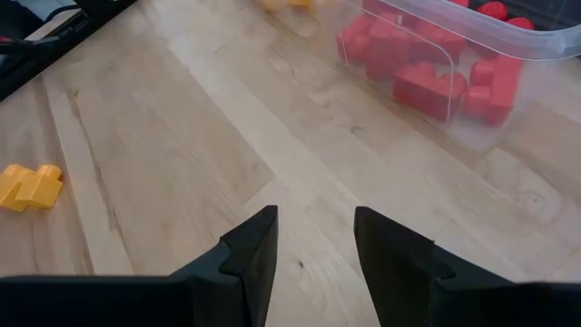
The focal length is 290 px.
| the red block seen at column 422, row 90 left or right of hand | right |
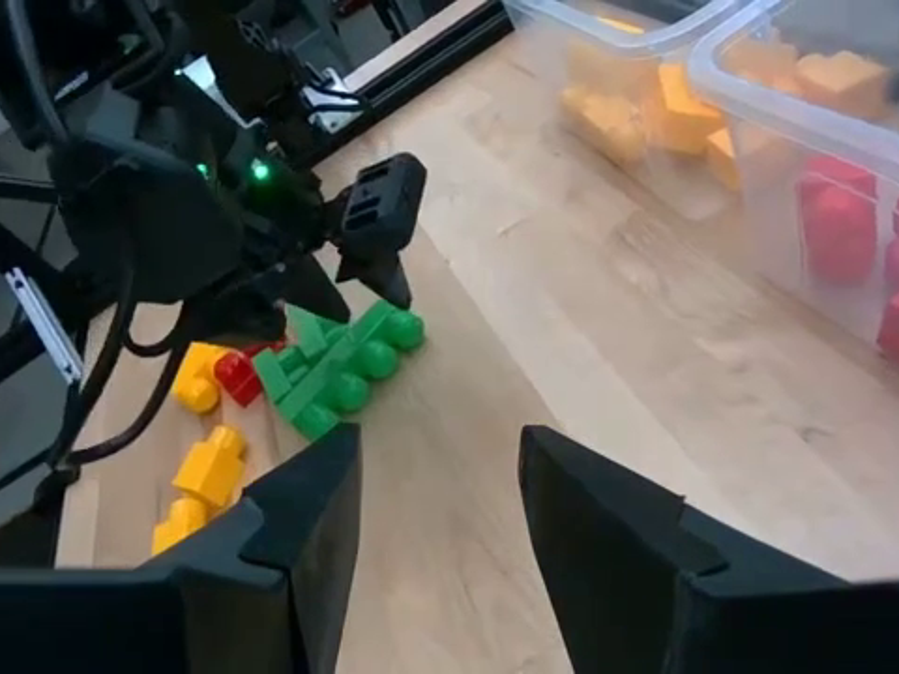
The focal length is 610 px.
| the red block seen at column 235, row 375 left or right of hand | left |
